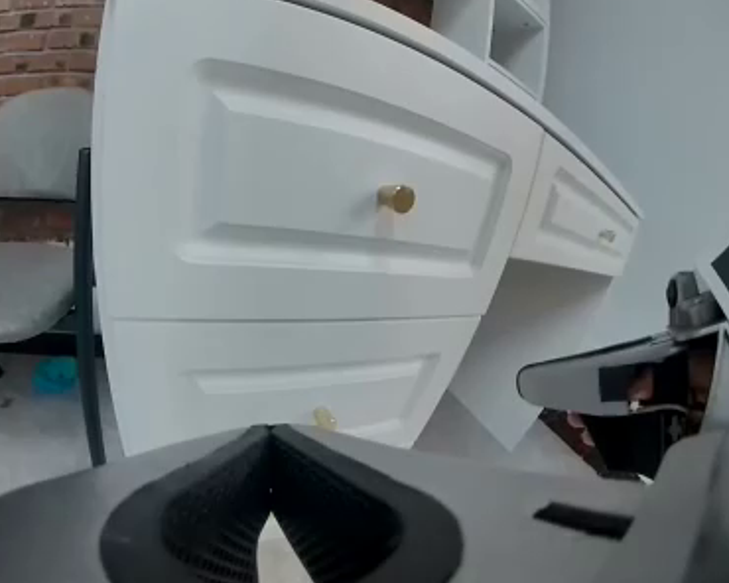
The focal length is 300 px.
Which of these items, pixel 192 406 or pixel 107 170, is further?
pixel 192 406

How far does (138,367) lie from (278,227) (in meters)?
0.151

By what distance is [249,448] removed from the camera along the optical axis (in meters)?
0.086

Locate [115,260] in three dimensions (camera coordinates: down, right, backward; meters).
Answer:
(-0.018, -0.148, -0.137)

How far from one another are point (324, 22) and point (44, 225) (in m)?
0.868

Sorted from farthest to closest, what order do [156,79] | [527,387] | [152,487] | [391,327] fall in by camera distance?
[391,327] > [527,387] > [156,79] > [152,487]

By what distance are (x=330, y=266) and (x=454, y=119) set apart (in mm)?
155

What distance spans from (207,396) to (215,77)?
24.0 centimetres

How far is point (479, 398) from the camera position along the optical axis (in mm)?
1035

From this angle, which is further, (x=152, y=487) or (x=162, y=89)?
(x=162, y=89)

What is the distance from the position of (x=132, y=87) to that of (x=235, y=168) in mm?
75

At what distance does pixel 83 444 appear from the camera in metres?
0.424

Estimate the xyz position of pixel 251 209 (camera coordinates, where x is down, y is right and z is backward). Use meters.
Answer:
(-0.052, -0.069, -0.172)

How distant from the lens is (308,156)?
0.584 ft

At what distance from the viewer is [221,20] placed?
0.115 m

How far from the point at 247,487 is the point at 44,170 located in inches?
29.64

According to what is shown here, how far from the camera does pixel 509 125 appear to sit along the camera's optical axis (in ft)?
0.863

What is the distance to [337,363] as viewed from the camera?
0.909 ft

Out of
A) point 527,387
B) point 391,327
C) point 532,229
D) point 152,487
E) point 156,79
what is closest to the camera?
point 152,487

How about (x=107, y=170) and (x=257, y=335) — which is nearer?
(x=107, y=170)

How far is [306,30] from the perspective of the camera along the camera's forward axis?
5.59 inches

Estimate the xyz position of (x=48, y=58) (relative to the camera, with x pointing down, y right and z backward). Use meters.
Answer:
(-0.588, -0.699, -0.322)

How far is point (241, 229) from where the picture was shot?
0.176m
